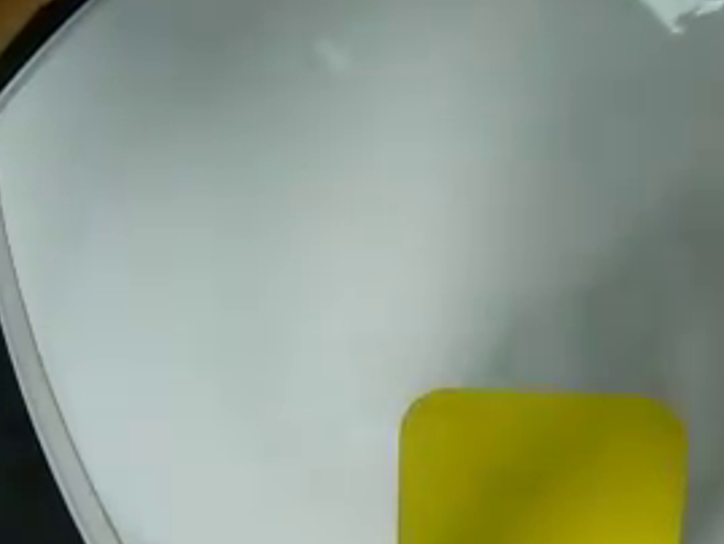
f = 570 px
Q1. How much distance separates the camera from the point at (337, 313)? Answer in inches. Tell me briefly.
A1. The depth of the point at (337, 313) is 6.4 inches.

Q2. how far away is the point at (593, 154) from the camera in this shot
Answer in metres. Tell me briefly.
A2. The point at (593, 154) is at a depth of 0.152 metres.

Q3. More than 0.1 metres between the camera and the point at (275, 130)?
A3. Yep

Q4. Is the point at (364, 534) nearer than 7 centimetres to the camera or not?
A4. Nope

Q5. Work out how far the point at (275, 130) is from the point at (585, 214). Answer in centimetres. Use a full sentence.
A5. In the real scene, the point at (275, 130) and the point at (585, 214) are separated by 10.2 centimetres, point to point.

